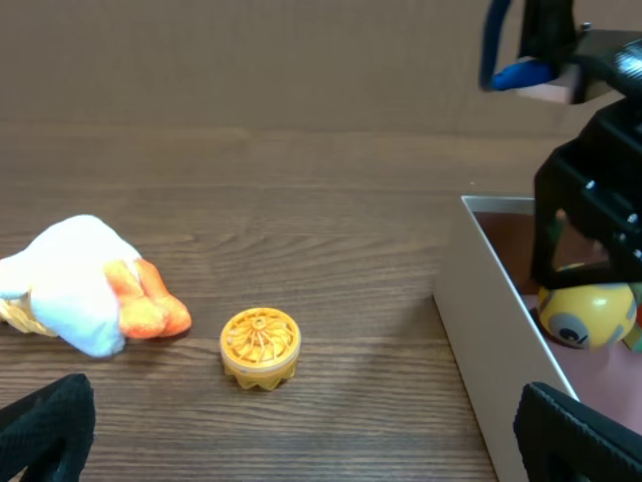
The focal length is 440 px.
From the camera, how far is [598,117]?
7.48 inches

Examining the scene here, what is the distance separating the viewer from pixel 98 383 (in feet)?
0.876

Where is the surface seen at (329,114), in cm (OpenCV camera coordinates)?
(1.1, -17.2, 59.5)

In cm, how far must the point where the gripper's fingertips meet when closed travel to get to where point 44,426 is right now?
5.0

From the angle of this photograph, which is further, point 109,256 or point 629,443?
point 109,256

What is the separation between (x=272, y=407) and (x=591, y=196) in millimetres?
204

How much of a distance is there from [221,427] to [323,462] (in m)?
0.062

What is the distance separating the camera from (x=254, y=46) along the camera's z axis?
21.09 inches

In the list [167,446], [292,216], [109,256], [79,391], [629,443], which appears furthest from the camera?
[292,216]

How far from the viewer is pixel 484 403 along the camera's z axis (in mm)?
254

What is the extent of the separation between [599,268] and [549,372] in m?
0.060

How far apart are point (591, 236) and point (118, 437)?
0.267m

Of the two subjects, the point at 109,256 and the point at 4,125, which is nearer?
the point at 109,256

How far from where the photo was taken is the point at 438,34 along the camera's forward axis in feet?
1.765

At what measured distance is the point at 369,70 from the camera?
561mm

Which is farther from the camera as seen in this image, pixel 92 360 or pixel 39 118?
pixel 39 118

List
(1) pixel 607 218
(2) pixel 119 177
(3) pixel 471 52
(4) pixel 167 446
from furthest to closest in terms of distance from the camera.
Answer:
(3) pixel 471 52
(2) pixel 119 177
(4) pixel 167 446
(1) pixel 607 218

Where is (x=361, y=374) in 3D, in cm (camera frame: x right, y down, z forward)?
(2.7, 8.8, 28.7)

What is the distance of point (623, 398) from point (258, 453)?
0.235 meters

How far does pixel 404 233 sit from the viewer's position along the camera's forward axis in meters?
0.419

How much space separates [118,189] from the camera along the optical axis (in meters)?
0.453

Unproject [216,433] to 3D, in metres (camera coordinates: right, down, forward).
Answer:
(-0.061, 0.111, 0.248)

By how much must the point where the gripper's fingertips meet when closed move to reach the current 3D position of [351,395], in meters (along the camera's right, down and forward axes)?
(0.023, 0.063, 0.178)

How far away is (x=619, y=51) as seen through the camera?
0.677 feet

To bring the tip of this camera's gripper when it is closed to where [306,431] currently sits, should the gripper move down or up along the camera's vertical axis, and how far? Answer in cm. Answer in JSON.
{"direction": "down", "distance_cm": 7.7}

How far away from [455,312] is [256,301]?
5.77 inches

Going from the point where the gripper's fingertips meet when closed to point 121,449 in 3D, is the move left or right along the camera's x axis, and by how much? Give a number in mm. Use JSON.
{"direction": "left", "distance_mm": 107}
